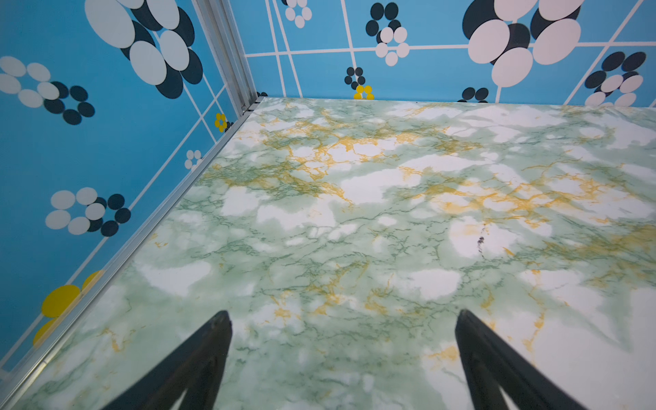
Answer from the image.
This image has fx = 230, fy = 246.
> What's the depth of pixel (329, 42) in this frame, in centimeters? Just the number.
38.9
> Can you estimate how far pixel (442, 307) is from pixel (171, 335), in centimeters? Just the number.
20.6
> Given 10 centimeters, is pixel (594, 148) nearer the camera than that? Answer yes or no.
No.
